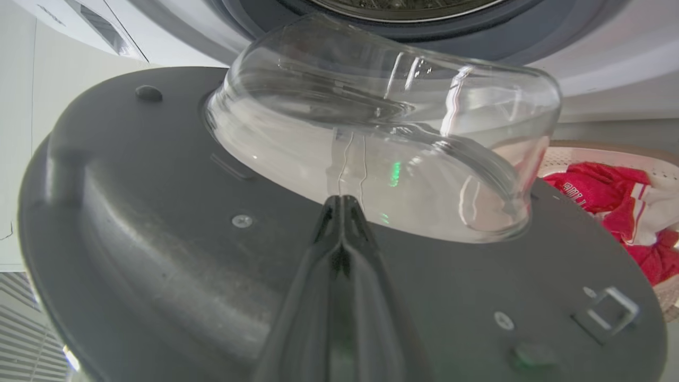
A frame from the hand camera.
Question: Do you think the spot at pixel [466, 32] or the spot at pixel [566, 44] is closer to the camera?
Answer: The spot at pixel [566, 44] sits closer.

Question: Camera-to-spot at pixel [531, 25] range?
Answer: I'd say 24.5 cm.

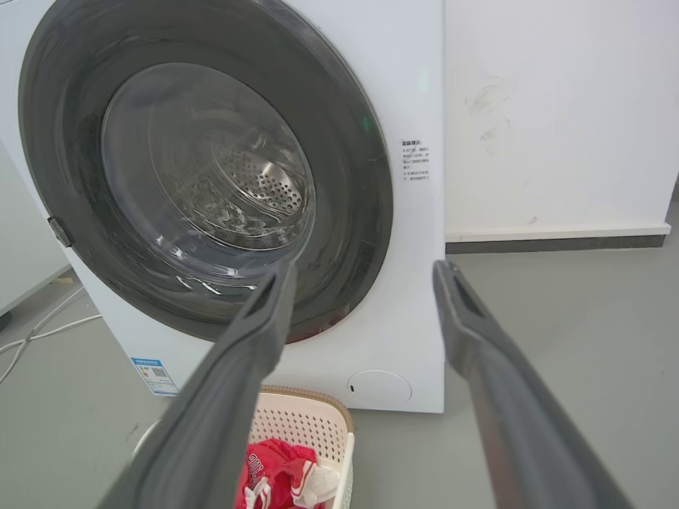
Question: Do you think the spot at pixel [266, 254] or the spot at pixel [351, 114] is closer to the camera?
Answer: The spot at pixel [351, 114] sits closer.

Question: Camera-to-spot at pixel [384, 337] range?
Answer: I'd say 55.2 cm.

